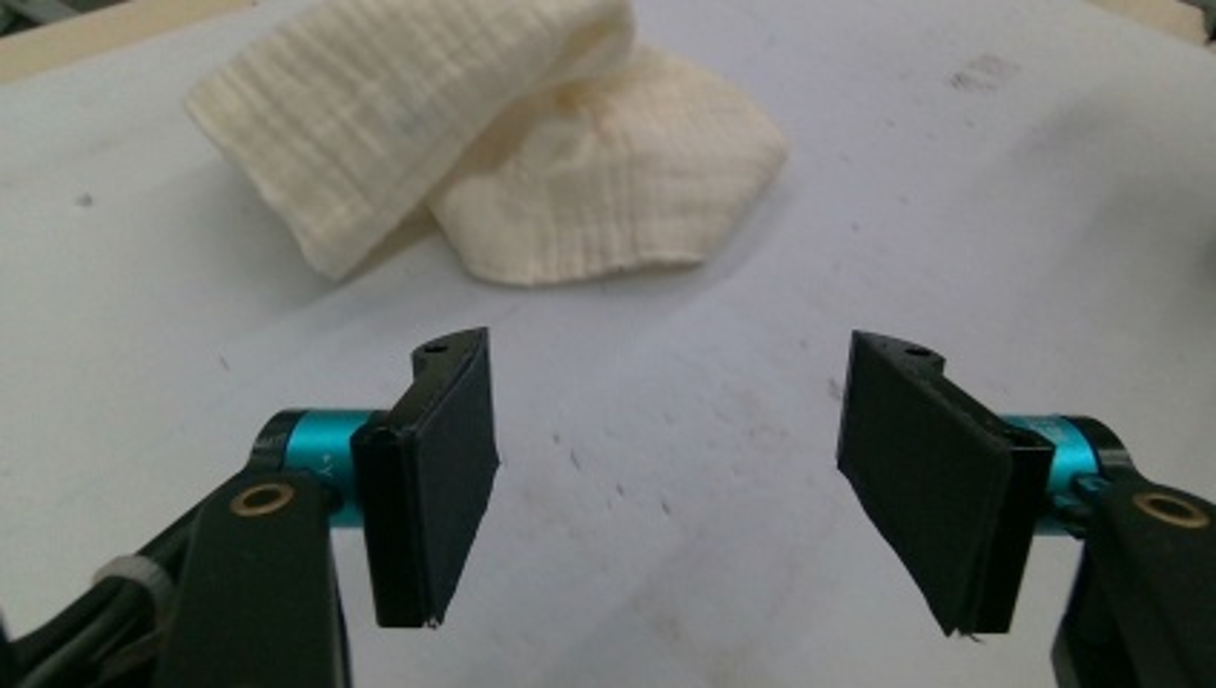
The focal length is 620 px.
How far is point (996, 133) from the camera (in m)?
0.305
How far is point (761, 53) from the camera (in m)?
0.331
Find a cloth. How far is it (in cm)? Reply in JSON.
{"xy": [488, 110], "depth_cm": 20.7}
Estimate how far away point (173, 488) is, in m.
0.173
